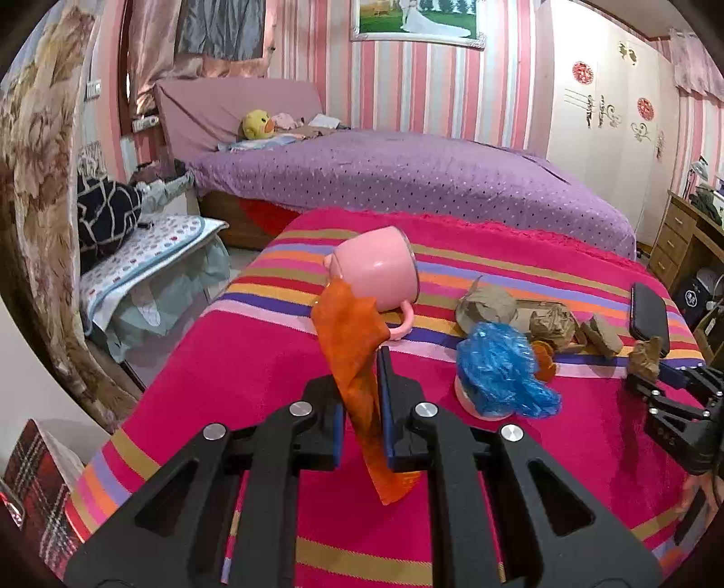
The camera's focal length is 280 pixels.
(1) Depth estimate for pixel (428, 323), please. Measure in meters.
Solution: 0.265
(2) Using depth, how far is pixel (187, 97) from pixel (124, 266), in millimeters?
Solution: 1333
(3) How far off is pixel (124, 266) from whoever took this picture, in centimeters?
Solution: 39.7
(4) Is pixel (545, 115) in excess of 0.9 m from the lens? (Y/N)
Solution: Y
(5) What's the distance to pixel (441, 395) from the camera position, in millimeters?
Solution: 199
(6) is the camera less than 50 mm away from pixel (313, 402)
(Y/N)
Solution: N
